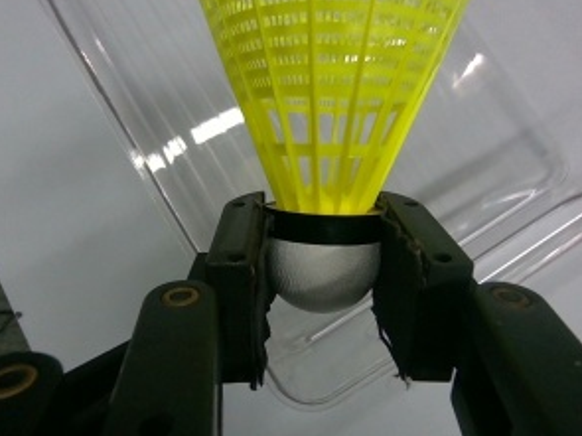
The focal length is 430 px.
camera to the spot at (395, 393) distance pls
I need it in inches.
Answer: 7 in
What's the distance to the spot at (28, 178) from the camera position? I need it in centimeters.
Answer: 18 cm
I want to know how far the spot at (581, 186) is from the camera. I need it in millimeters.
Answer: 195 mm
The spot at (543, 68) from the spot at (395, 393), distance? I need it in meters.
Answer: 0.16 m
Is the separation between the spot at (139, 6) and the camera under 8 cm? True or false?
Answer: false
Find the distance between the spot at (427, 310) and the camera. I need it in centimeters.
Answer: 7 cm
